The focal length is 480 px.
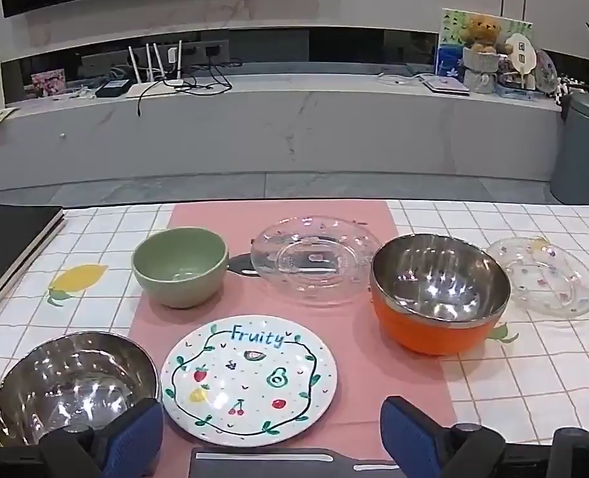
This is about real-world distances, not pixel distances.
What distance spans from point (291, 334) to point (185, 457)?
149 mm

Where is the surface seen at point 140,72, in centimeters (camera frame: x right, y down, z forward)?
(-56.4, -63.5, 164.0)

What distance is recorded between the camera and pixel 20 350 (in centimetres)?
40.8

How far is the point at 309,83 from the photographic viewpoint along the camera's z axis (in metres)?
1.60

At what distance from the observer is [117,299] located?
476 millimetres

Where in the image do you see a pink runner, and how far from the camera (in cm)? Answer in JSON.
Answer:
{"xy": [386, 376], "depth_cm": 39.1}

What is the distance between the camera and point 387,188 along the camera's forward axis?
1.57m

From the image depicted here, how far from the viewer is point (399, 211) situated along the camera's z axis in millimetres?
630

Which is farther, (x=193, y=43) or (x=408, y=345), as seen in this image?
(x=193, y=43)

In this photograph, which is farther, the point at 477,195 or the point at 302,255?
the point at 477,195

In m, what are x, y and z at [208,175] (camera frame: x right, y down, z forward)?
(-0.301, -0.227, 1.655)

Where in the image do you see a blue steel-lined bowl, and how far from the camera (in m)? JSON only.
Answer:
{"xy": [74, 387], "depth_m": 0.317}

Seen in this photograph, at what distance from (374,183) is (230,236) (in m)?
1.10

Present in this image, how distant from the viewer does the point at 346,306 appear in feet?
1.54

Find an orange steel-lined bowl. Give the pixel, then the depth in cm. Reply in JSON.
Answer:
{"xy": [439, 291], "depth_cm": 42.5}

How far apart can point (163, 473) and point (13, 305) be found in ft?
0.96

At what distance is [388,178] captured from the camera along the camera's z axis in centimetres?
164.4

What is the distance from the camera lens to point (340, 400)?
37.0 centimetres

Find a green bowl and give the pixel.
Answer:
(181, 266)

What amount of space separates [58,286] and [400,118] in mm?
1326

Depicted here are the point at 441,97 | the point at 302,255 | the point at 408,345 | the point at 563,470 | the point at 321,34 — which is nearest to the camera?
the point at 563,470
